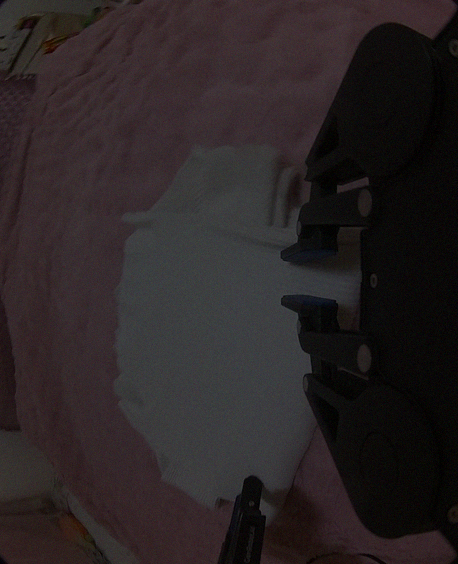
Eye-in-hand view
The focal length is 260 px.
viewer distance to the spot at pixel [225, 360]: 9 inches
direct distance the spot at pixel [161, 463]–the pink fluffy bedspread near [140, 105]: 21 inches
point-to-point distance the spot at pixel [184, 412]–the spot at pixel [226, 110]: 13 inches
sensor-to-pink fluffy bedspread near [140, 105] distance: 13 inches
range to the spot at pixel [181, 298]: 10 inches
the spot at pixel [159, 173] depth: 12 inches
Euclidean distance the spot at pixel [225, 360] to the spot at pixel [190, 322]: 2 inches
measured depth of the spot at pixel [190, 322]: 10 inches
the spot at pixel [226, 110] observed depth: 9 inches
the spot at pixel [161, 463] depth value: 12 inches
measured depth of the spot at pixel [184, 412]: 10 inches
